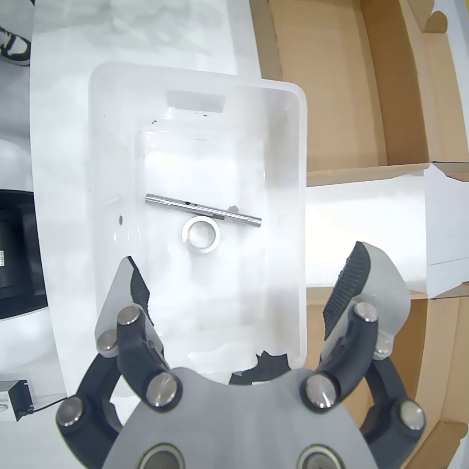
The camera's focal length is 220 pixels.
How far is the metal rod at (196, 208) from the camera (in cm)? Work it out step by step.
Real size ~ 15.5 cm
Endpoints: (145, 197), (261, 223)
Size in pixels = sqrt((261 - 145)**2 + (223 - 197)**2) = 119 px
Depth = focal length * real size / size in pixels = 220 * 15.5 / 119 = 28.7 cm
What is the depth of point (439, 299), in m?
0.308
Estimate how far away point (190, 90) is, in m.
0.211
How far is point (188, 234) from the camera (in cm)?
28.8
